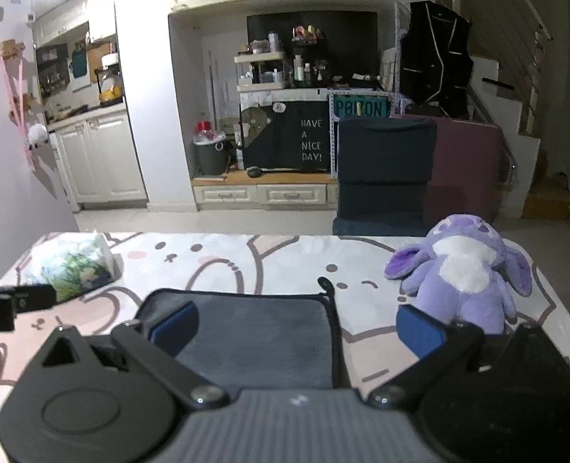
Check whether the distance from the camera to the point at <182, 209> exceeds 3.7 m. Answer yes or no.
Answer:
No
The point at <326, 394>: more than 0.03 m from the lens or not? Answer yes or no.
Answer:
Yes
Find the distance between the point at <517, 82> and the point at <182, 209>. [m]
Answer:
2.68 m
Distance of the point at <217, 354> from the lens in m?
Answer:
0.36 m
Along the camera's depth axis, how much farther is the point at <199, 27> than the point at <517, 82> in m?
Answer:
0.51 m
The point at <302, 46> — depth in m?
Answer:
1.76 m
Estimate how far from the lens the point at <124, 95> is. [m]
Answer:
1.91 m
